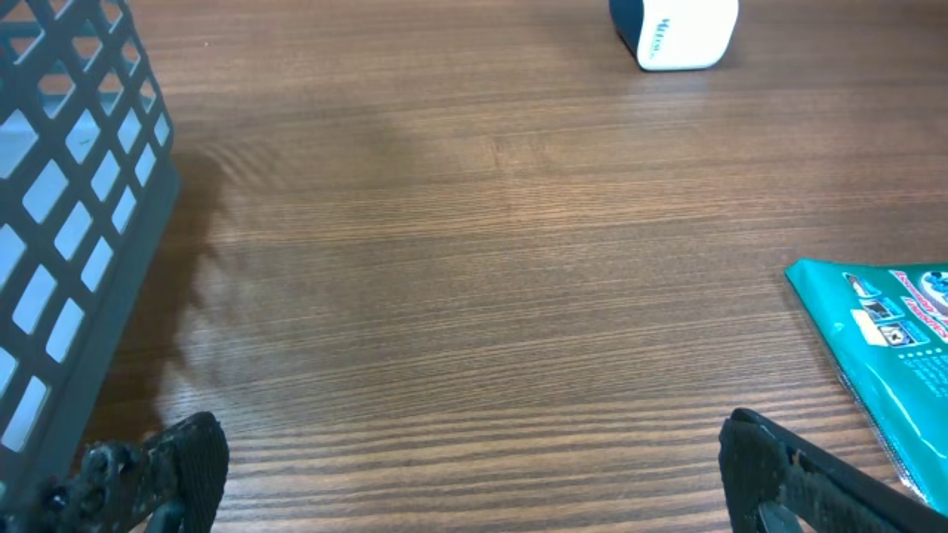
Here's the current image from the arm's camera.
The along-axis distance from the fingertips to the green packet works out to 159 mm.
For the fingers to line up with the green packet, the hand should shift 225 mm right.
